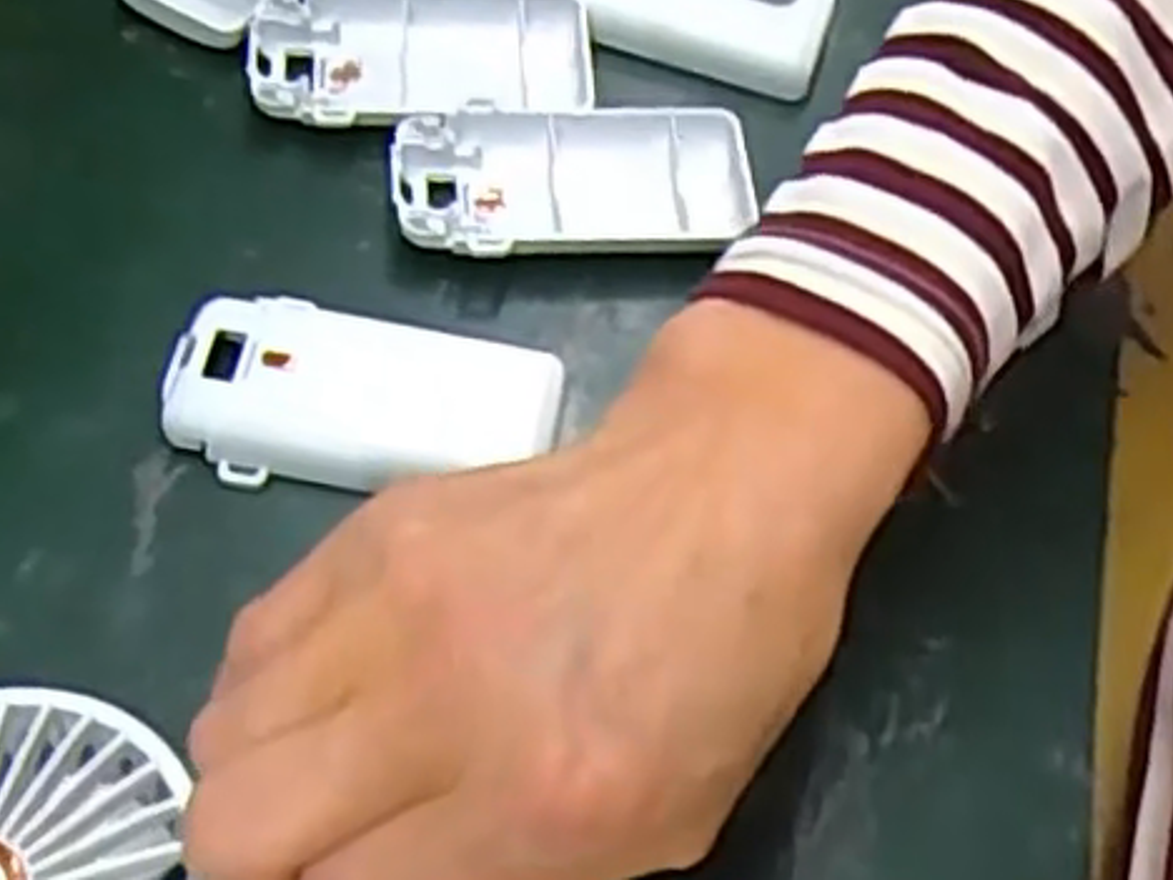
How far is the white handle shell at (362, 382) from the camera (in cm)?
36.9
